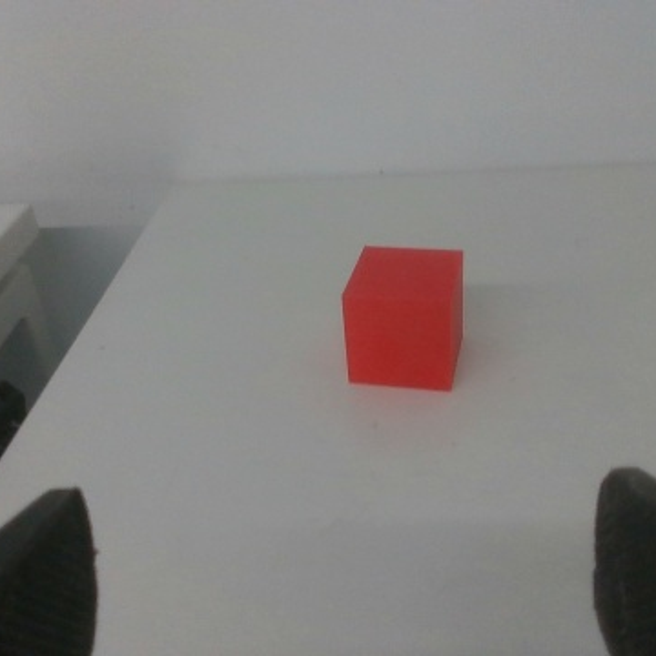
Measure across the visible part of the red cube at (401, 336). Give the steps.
Physical span ≈ 6.8 cm
Edges: (400, 387), (405, 249)
Span in pixels = √((405 − 400)² + (387 − 249)²) = 138 px
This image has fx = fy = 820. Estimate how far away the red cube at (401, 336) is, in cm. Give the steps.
Distance = focal length × physical span / span in pixels = 820 × 6.8 / 138 = 40.4 cm
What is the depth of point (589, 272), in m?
0.48
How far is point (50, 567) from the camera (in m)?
0.10
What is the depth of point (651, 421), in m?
0.36
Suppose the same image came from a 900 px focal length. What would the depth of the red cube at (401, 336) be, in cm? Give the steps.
Distance = focal length × physical span / span in pixels = 900 × 6.8 / 138 = 44.3 cm
